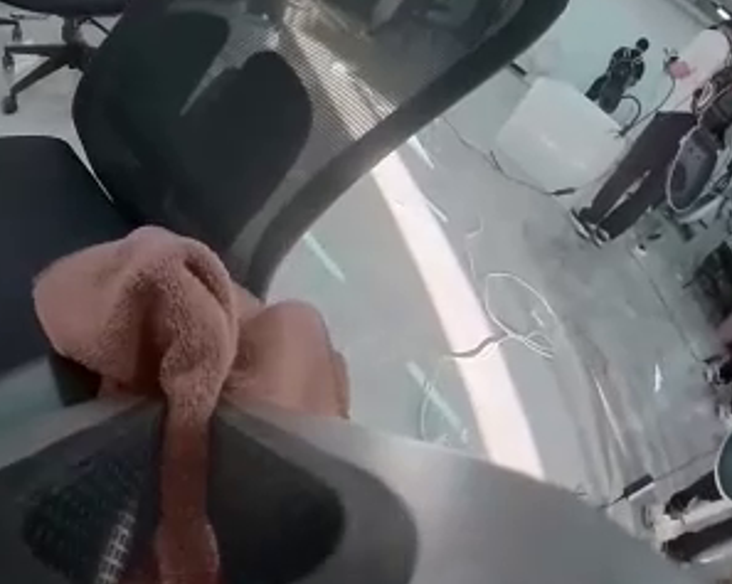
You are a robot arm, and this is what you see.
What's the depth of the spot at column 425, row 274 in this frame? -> 1532 millimetres
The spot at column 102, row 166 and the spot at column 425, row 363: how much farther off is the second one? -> 852 millimetres
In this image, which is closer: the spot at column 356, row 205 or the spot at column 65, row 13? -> the spot at column 65, row 13
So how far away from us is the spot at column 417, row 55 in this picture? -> 348 millimetres
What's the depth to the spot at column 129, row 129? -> 417 millimetres
